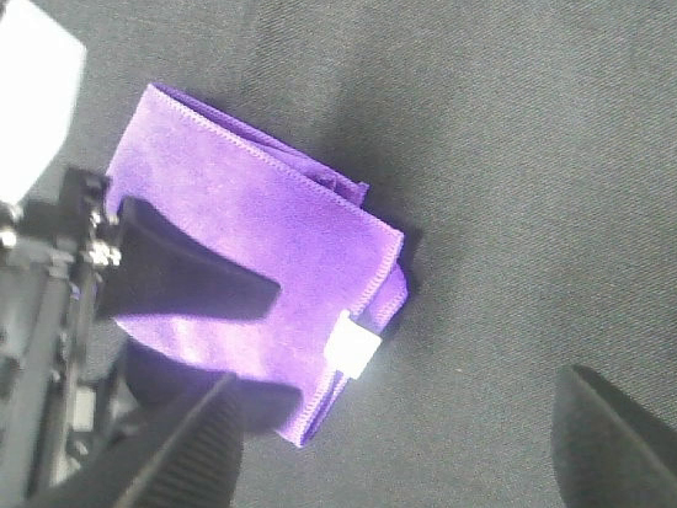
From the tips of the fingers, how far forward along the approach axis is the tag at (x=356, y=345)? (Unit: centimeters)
19
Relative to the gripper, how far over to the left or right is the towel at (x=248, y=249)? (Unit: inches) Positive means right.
-3
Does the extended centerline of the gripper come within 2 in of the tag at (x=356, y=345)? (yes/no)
No.
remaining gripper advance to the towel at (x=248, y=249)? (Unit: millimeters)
219
